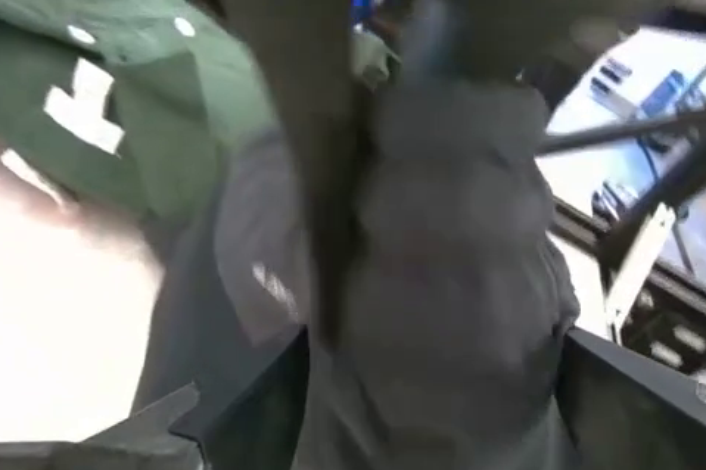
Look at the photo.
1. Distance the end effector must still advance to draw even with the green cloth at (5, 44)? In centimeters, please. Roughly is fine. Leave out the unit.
22
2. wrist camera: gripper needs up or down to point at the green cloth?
up
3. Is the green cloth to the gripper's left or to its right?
left
